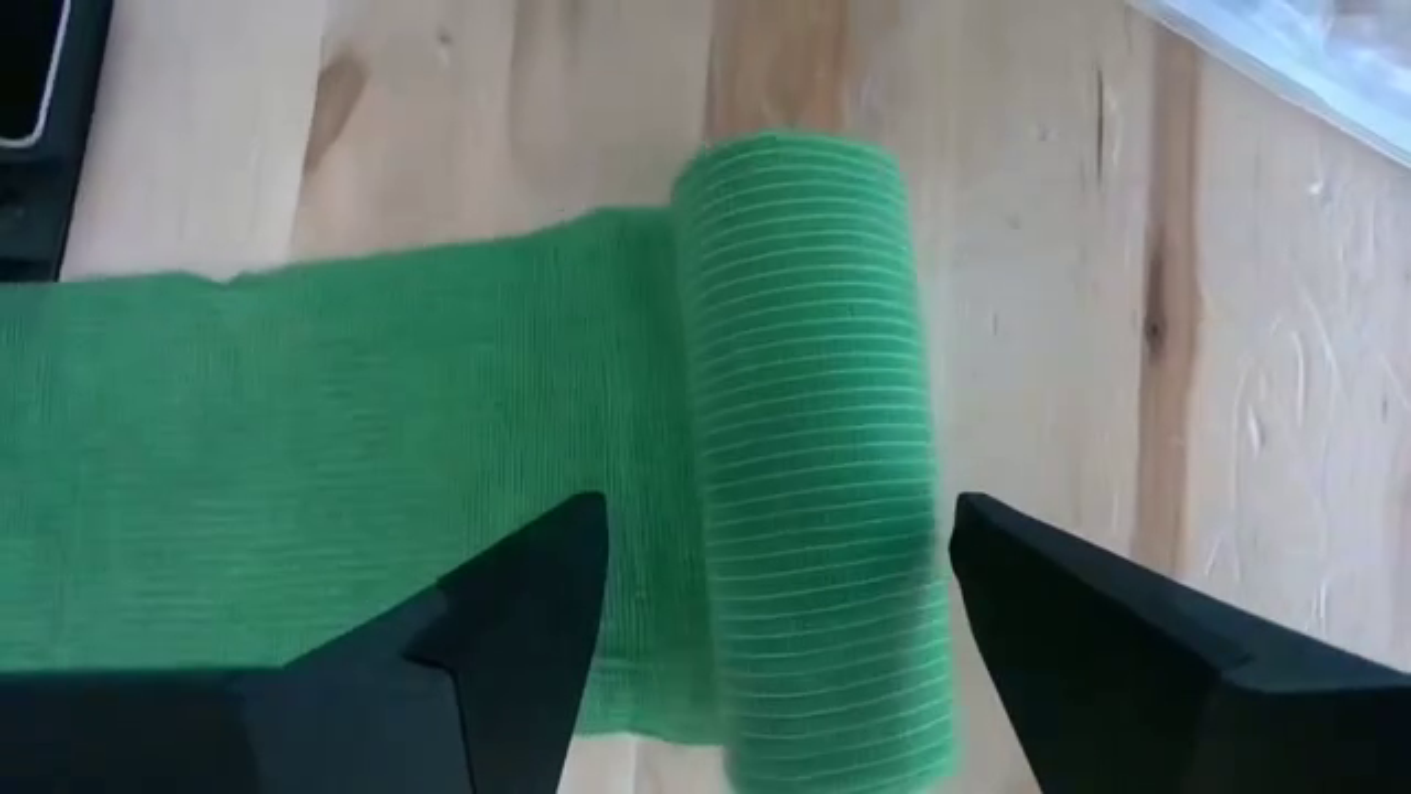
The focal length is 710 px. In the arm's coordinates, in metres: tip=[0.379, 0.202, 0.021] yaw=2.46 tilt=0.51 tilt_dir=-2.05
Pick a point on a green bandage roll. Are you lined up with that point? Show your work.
Green bandage roll: at (814, 420)
Spot straight below the gripper: (786, 520)
Gap right in the image ≈ 0.004 m
Gap up in the image ≈ 0.015 m
Image right, in the arm's axes = (cos(yaw), sin(yaw)) = (cos(2.46), sin(2.46)) = (-0.777, 0.630)
Image up, in the arm's axes = (-sin(yaw), cos(yaw)) = (-0.630, -0.777)
Move = gap right · image right + gap up · image up = 0.004 · (-0.777, 0.630) + 0.015 · (-0.630, -0.777) = (-0.013, -0.009) m
New position = tip + move = (0.379, 0.202) + (-0.013, -0.009) = (0.366, 0.193) m
Length of the move = √((-0.013)² + (-0.009)²) = 0.016 m
Lined up (within 0.02 m)? 0.016 < 0.02, so yes
